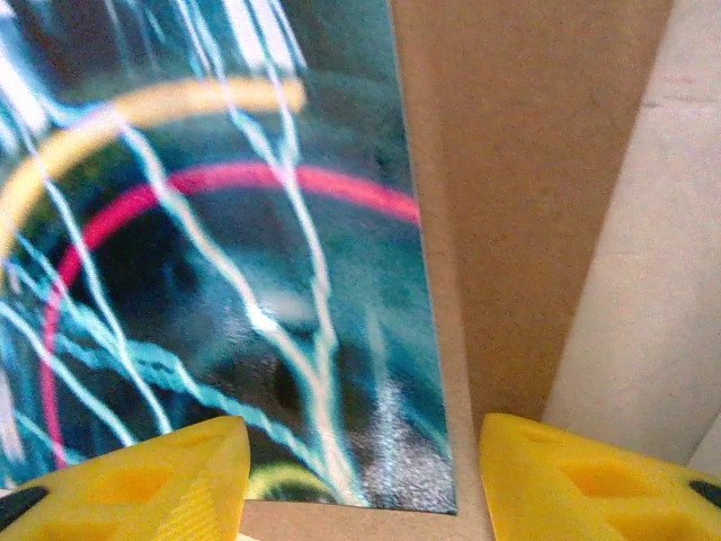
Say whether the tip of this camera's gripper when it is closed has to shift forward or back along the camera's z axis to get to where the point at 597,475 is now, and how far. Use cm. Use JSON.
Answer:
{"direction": "back", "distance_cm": 2.2}

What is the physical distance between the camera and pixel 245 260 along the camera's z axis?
9.6cm

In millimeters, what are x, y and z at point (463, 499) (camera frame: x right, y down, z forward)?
(24, 51, 98)

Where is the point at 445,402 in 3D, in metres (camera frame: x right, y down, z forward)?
(0.019, 0.028, 0.093)

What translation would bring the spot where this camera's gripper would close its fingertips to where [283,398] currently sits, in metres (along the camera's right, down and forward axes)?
(-0.018, -0.006, 0.010)

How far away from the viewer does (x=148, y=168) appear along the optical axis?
9.7 centimetres

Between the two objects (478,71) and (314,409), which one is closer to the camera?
(478,71)

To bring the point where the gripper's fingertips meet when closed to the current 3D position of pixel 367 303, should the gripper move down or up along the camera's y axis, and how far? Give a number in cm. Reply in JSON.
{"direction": "up", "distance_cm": 2.9}

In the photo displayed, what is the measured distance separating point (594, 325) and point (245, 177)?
7.5cm

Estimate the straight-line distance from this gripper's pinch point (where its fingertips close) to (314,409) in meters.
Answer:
0.01

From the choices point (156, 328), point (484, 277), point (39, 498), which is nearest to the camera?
point (39, 498)

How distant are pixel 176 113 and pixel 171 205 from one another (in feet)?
0.06

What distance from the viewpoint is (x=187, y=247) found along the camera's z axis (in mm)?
99

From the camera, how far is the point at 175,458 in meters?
0.07

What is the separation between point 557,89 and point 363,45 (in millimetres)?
35

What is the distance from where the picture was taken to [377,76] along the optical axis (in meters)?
0.08

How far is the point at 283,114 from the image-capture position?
0.09 meters

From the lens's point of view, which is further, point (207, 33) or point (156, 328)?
point (156, 328)

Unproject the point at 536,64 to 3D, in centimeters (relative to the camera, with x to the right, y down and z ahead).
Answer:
(3.1, -3.5, 7.4)

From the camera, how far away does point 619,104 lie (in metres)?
0.07

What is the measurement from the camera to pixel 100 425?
119 mm

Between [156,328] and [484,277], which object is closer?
[484,277]

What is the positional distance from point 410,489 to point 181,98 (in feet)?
0.32

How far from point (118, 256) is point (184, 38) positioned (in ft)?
0.17

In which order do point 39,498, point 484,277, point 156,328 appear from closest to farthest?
point 39,498
point 484,277
point 156,328

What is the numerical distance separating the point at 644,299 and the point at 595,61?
4.2 centimetres

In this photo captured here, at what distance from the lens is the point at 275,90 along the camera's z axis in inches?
3.38
